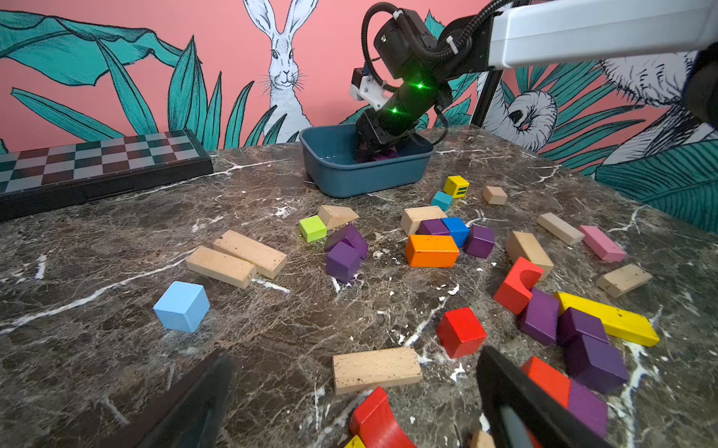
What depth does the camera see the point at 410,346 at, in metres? 0.245
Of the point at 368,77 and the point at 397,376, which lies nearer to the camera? point at 397,376
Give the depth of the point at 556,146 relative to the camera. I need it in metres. 0.702
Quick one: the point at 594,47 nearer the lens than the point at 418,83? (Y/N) Y
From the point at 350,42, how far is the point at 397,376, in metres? 0.610
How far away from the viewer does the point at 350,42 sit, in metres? 0.566
